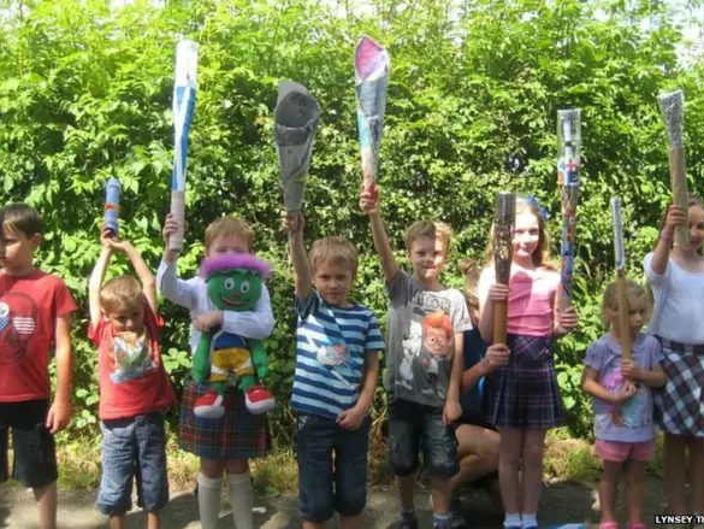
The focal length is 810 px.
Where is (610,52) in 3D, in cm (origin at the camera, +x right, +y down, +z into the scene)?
(188, -154, 587)

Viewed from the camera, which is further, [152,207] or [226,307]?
[152,207]

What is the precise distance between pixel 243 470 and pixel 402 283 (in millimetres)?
1099

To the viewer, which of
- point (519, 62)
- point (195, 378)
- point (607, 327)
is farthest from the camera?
point (519, 62)

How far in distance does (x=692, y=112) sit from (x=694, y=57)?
0.90 meters

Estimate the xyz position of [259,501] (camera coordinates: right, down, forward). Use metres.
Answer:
(-0.51, 1.29, 4.45)

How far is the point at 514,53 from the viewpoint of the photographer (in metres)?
5.83

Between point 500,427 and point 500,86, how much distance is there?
9.42 ft

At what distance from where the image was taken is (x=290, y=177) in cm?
329

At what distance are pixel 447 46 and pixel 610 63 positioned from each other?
1188 mm

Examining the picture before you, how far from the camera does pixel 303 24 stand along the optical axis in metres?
5.49

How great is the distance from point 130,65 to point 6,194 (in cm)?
116

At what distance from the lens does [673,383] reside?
12.6 ft

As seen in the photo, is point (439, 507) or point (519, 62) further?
point (519, 62)

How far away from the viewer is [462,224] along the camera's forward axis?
5.52 meters

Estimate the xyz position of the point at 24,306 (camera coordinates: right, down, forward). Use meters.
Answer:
(-1.40, 0.18, 3.51)

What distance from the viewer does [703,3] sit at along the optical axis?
663 cm

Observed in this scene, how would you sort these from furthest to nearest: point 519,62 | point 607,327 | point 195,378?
point 519,62, point 607,327, point 195,378

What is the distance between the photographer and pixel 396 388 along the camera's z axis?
377 centimetres

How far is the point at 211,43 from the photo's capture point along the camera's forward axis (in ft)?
17.4

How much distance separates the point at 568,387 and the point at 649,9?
2866 mm

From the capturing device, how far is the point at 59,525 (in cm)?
411
